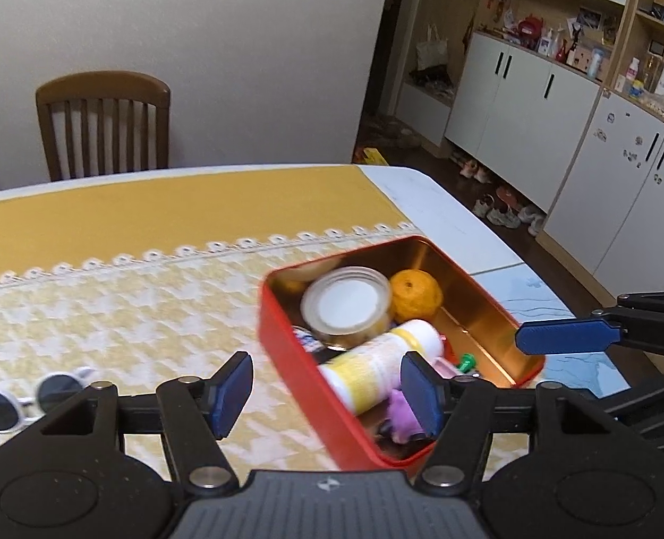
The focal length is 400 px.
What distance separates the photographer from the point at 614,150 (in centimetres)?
152.5

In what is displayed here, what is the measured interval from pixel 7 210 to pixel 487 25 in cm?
273.7

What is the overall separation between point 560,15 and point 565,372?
2.531 m

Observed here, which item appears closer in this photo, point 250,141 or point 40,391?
point 40,391

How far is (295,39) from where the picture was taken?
3.594ft

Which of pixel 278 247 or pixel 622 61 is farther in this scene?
pixel 622 61

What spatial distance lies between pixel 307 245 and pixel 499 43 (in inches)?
90.48

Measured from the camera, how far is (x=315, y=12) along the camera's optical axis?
105.5cm

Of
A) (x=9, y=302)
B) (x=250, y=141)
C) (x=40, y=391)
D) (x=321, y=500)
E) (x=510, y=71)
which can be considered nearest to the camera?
(x=321, y=500)

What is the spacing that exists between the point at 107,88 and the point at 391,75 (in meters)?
2.578

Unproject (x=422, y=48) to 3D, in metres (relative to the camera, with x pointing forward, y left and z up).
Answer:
(2.718, -0.710, 1.731)

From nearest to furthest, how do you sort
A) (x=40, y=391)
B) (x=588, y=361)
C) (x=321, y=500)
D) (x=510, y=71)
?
(x=321, y=500)
(x=40, y=391)
(x=588, y=361)
(x=510, y=71)

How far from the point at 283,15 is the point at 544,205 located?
1.720 metres

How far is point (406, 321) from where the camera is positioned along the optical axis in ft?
1.143

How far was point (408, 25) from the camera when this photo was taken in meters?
2.622

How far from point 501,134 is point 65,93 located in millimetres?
2247

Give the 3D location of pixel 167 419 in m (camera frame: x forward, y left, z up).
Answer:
(0.079, 0.037, -0.034)

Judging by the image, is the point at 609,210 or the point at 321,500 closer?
the point at 321,500

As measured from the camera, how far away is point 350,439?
0.235 meters

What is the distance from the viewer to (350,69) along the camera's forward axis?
1244mm

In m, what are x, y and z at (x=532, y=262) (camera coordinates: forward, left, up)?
(1.932, -1.068, 0.037)

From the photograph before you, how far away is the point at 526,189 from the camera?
6.917 ft

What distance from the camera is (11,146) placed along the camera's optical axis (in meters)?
0.884
